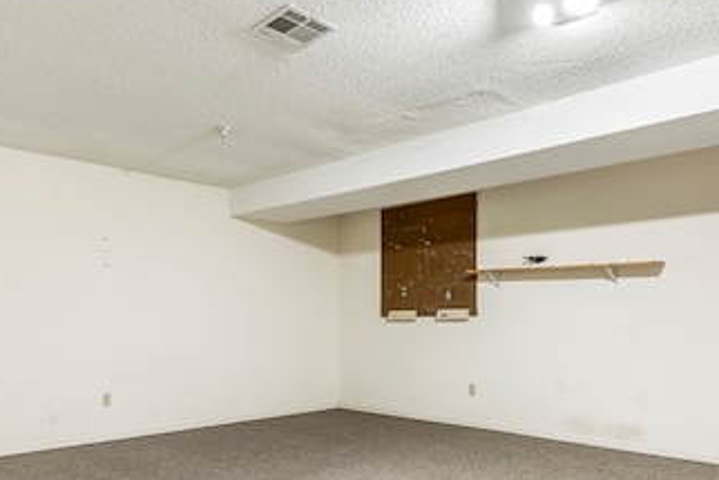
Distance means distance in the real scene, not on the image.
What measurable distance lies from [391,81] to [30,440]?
3.94m

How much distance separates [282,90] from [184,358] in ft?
10.3

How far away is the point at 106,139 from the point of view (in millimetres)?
4373

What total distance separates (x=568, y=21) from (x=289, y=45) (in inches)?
50.7

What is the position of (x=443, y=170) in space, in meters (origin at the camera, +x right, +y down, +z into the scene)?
(0.59, -0.46, 4.27)

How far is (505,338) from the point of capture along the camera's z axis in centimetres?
545

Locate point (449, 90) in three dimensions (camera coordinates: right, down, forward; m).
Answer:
(0.52, -0.85, 3.54)

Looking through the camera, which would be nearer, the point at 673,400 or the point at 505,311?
the point at 673,400

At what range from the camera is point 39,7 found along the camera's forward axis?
2.55 metres

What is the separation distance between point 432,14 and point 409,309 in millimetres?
3976

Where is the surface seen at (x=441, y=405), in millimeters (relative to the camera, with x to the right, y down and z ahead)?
(850, 1781, 5857)

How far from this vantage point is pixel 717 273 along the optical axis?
436 cm

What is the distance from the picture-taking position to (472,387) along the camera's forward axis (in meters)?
5.62

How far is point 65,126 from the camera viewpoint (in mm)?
4054

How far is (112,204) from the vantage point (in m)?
5.11

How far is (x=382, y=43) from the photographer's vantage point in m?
2.95

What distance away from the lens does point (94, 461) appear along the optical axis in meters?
3.99

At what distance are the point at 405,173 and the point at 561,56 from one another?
158 cm

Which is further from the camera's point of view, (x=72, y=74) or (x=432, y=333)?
(x=432, y=333)

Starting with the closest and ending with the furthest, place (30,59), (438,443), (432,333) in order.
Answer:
(30,59) < (438,443) < (432,333)

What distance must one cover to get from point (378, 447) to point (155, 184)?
323cm

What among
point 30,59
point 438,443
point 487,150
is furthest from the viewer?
point 438,443

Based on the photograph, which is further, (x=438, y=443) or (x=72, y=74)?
(x=438, y=443)
